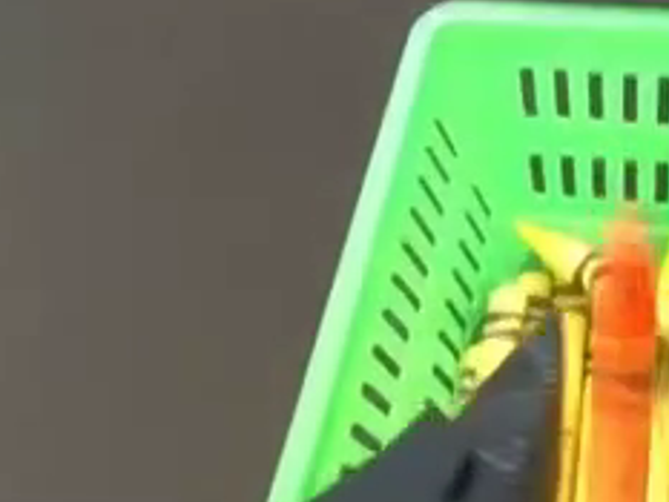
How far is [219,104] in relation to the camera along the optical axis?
0.262 metres

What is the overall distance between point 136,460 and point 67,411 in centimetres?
2.2

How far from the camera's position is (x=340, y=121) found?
0.813 feet

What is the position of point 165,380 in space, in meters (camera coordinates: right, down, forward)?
(-0.037, 0.029, 0.225)

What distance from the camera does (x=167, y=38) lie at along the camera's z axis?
0.281 m

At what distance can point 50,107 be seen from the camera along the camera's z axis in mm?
279

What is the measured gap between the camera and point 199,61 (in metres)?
0.273

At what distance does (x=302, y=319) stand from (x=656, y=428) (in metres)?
0.086

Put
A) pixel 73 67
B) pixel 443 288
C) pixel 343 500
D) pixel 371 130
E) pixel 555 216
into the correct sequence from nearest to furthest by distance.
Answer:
pixel 343 500 < pixel 443 288 < pixel 555 216 < pixel 371 130 < pixel 73 67

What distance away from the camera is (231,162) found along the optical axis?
0.251 meters

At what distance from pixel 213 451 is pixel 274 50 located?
0.373 feet

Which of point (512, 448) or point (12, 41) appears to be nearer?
point (512, 448)

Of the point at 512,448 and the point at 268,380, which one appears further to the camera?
the point at 268,380

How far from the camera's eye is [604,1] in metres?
0.242

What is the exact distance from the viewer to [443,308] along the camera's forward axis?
18.5 cm

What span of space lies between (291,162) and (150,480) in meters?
0.083

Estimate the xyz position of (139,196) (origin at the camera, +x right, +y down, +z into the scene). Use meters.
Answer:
(-0.049, -0.015, 0.254)

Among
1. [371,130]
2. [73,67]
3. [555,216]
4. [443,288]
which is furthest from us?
[73,67]

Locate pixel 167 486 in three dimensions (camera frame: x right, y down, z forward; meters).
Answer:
(-0.034, 0.050, 0.213)

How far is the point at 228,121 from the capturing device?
259mm
